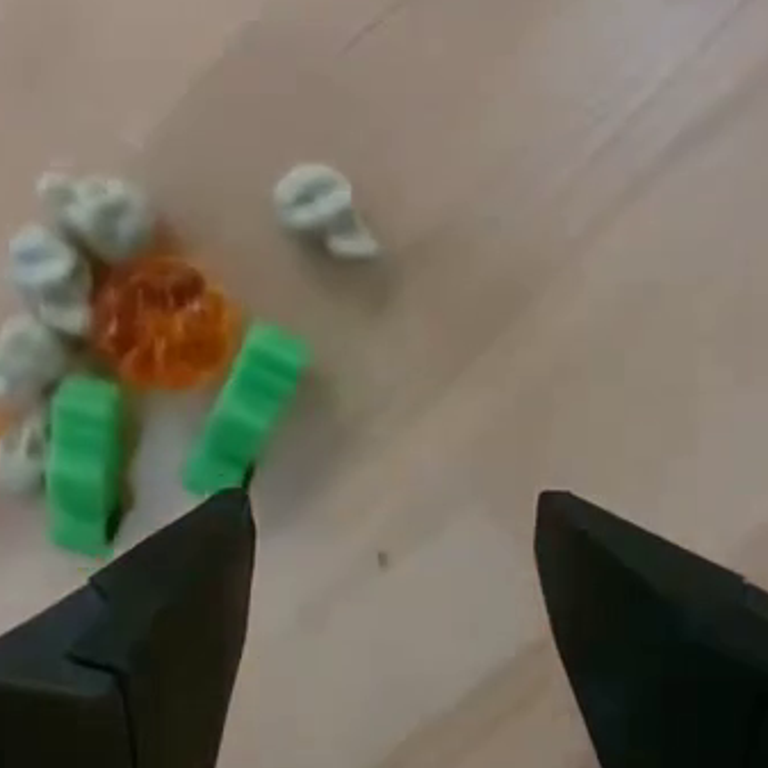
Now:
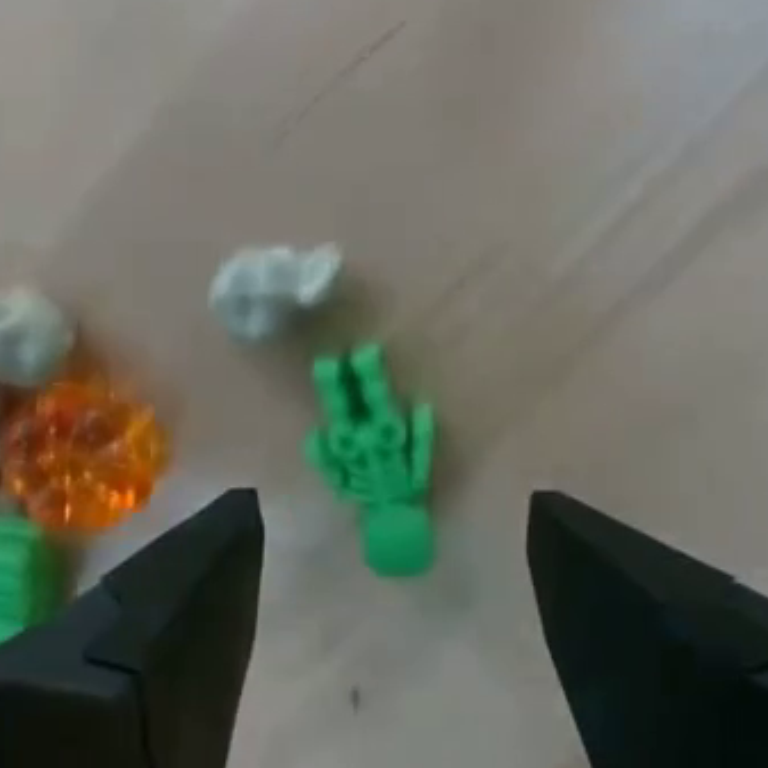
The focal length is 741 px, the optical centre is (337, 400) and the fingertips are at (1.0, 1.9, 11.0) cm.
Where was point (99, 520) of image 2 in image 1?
[178, 378]
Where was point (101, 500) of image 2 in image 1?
[181, 360]
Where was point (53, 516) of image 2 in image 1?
[140, 372]
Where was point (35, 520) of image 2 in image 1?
[120, 378]
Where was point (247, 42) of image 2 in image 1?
out of view
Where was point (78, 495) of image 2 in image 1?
[161, 355]
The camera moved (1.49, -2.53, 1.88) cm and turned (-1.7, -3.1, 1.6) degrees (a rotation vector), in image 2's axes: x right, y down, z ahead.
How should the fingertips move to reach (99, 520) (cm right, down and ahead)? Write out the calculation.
Match in image 1: (178, 378)
Lens distortion: small
Corrected for the turn = (178, 378) rotated by (1.7, 3.1, -1.6) degrees = (218, 360)
Parallax in y = 360 - 520 = -160 px
Pixels from centre = 360 - 400 = -40 px
Depth = (focal length · move down - pixels from centre · move ahead) / parallax = (741 · (-2.53) - (-40) · 1.88) / (-160) = (-1874.73 - (-75.2)) / (-160) = -1799.53 / (-160) = 11.2 cm
Right of the camera = (x - centre x) · depth / focal length = (99 - 337) · 11.2 / 741 = -3.6 cm
Down from the camera = (y - centre y) · depth / focal length = (520 - 400) · 11.2 / 741 = 1.8 cm
From the fingertips = (right, down, depth) - fingertips = (-3.6, 1.8, 11.2) - (1.0, 1.9, 11.0) = (-4.6, -0.1, 0.2) cm
Between the fingers? maybe
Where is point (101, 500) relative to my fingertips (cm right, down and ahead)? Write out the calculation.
Match in image 1: (181, 360)
Lens distortion: small
Corrected for the turn = (181, 360) rotated by (1.7, 3.1, -1.6) degrees = (221, 342)
Parallax in y = 342 - 500 = -158 px
Pixels from centre = 342 - 400 = -58 px
Depth = (focal length · move down - pixels from centre · move ahead) / parallax = (741 · (-2.53) - (-58) · 1.88) / (-158) = (-1874.73 - (-109.04)) / (-158) = -1765.69 / (-158) = 11.2 cm
Right of the camera = (x - centre x) · depth / focal length = (101 - 337) · 11.2 / 741 = -3.6 cm
Down from the camera = (y - centre y) · depth / focal length = (500 - 400) · 11.2 / 741 = 1.5 cm
From the fingertips = (right, down, depth) - fingertips = (-3.6, 1.5, 11.2) - (1.0, 1.9, 11.0) = (-4.6, -0.4, 0.2) cm
Between the fingers? maybe
